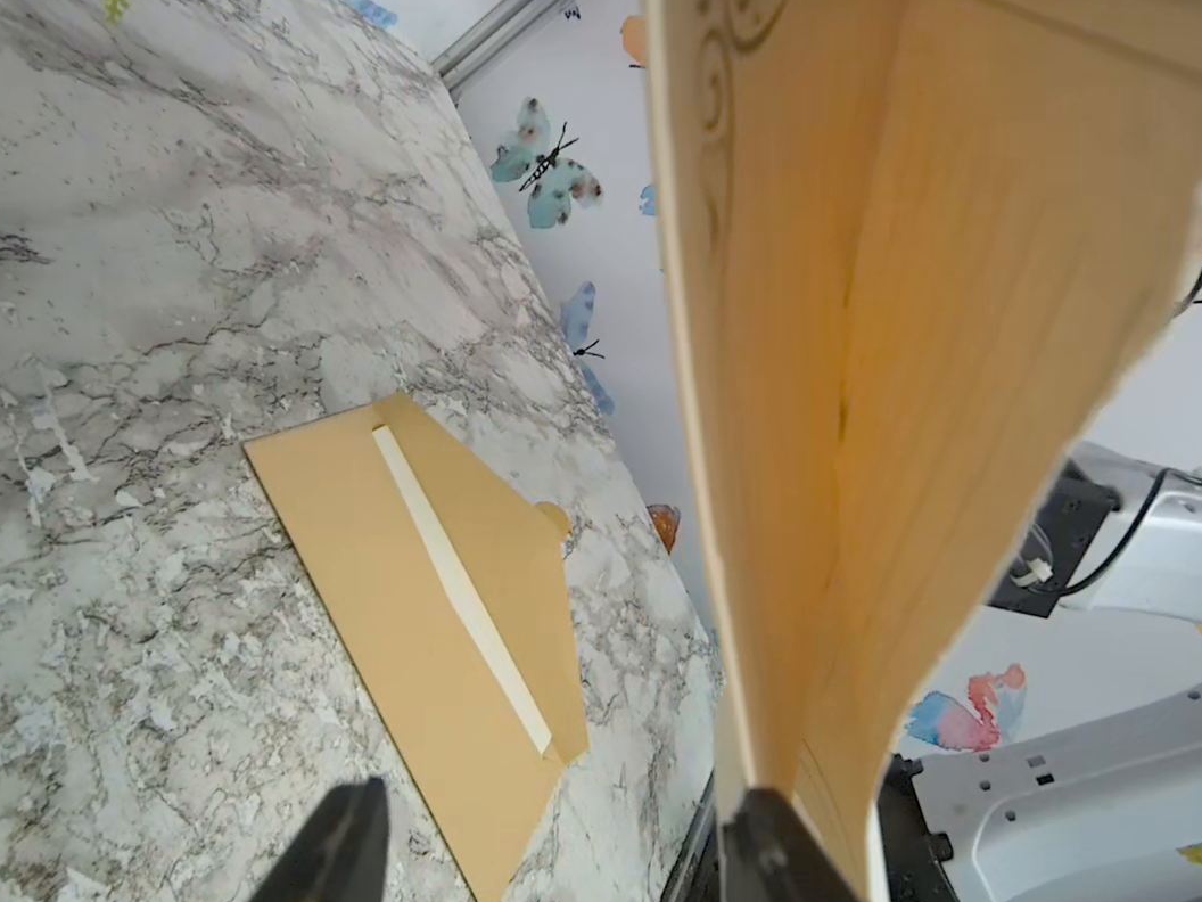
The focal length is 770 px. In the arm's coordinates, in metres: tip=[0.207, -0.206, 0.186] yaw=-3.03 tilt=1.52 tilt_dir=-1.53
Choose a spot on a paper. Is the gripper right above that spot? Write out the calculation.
Paper: at (418, 542)
Spot straight below the gripper: (547, 816)
Error right in the image ≈ 0.111 m, ignoring height (the point only appears left of the landing spot because of the viewpoint)
Error up in the image ≈ 0.251 m
Image right, in the arm's axes = (cos(yaw), sin(yaw)) = (cos(-3.03), sin(-3.03)) = (-0.994, -0.111)
Image up, in the arm's axes = (-sin(yaw), cos(yaw)) = (0.111, -0.994)
Move = error right · image right + error up · image up = 0.111 · (-0.994, -0.111) + 0.251 · (0.111, -0.994) = (-0.082, -0.262) m
New position = tip + move = (0.207, -0.206) + (-0.082, -0.262) = (0.125, -0.468) m
Distance to move = √((-0.082)² + (-0.262)²) = 0.275 m
Lined up (within 0.02 m)? 0.275 ≥ 0.02, so no
